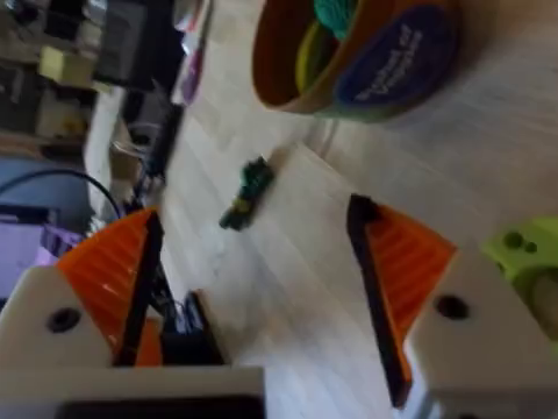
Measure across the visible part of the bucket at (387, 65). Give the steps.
Real size ≈ 15.5 cm
Opposite edges: (252, 60), (452, 60)
Apparent size = 452 − 252 = 200 px
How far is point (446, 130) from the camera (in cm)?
29.7
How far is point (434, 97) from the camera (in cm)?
31.2
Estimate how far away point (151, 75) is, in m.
1.15
